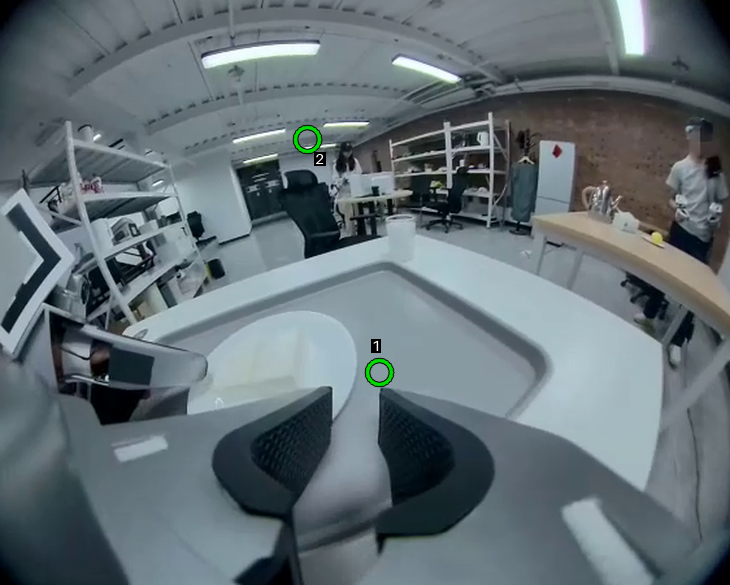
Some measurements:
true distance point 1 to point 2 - 637 centimeters
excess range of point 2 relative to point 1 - 441 centimeters
